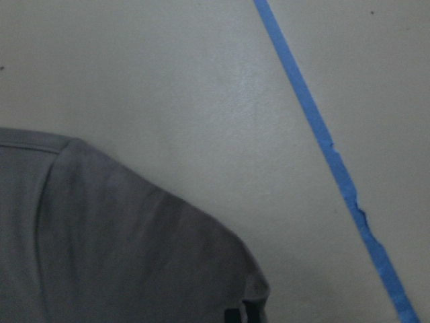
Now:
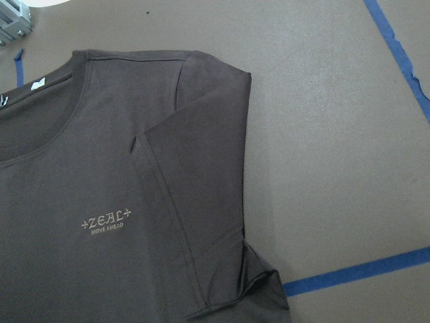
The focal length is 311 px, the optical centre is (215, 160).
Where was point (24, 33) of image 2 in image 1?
out of view
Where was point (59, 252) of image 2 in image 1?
out of view
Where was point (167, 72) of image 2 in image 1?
[29, 169]
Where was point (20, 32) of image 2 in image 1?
out of view
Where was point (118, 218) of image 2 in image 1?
out of view
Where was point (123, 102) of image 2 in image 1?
out of view
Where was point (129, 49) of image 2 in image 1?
out of view
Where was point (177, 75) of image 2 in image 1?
[44, 176]
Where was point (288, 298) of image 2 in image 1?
out of view
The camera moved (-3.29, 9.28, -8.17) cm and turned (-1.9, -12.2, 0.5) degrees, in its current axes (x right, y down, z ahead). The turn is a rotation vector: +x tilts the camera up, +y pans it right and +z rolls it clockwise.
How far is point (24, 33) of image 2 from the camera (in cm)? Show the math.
In image 1: out of view, so can't triangulate
Depth by eye: about 40.7 cm
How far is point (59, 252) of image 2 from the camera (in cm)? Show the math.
In image 1: out of view, so can't triangulate
Depth by eye: about 30.5 cm
